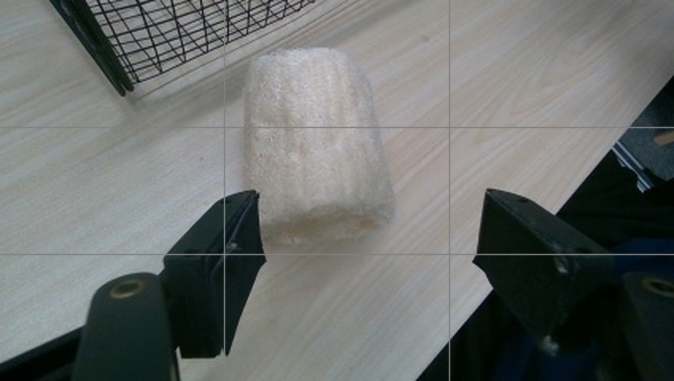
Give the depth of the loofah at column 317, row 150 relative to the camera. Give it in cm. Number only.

13.1

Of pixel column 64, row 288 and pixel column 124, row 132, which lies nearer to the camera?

pixel column 64, row 288

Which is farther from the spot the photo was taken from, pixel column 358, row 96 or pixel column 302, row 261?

pixel column 302, row 261

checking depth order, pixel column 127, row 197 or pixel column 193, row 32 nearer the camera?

pixel column 127, row 197

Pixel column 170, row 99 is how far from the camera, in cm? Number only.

18.6

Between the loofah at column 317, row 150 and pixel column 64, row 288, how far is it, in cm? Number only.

12.9

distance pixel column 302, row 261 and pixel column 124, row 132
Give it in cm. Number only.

11.3

